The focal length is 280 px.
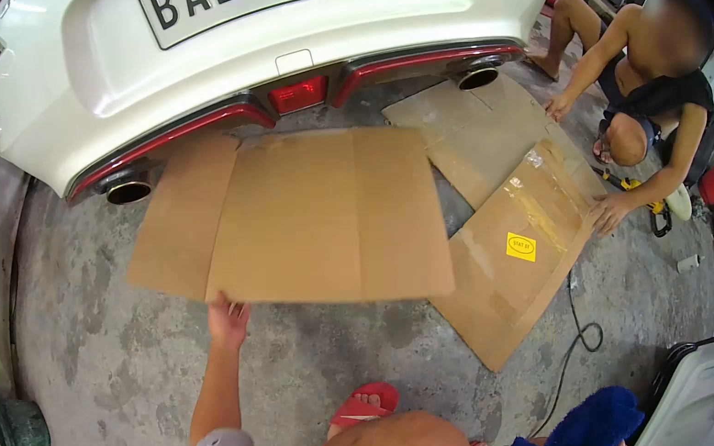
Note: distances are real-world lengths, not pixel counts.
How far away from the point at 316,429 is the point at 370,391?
0.17 m

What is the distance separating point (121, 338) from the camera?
22.79 inches

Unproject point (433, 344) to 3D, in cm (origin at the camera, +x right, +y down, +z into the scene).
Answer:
(18.5, 28.4, 60.7)

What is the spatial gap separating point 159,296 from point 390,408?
0.69 m

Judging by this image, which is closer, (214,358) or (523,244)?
(214,358)

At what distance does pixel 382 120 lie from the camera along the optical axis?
0.85 metres

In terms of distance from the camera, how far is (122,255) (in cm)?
68.4

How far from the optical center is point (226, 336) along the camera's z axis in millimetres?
454

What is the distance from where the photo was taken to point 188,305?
63.6cm

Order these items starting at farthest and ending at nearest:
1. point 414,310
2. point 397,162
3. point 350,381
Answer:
point 397,162 → point 414,310 → point 350,381

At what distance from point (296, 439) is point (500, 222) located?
2.529 ft

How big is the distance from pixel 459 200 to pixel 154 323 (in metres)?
0.94

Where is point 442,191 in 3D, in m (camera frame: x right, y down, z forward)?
(0.237, -0.090, 0.757)

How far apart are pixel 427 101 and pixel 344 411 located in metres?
0.94

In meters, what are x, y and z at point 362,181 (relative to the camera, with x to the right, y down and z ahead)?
(0.015, -0.102, 0.697)

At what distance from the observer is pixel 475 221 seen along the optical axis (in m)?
0.71

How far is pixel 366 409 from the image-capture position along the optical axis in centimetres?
50.9

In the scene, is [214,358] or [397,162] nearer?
[214,358]

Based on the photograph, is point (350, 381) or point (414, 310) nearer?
point (350, 381)

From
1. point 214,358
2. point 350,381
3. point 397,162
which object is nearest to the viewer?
point 214,358

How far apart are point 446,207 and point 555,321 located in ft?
1.55

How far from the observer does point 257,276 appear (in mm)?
569

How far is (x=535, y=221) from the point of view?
70.3cm
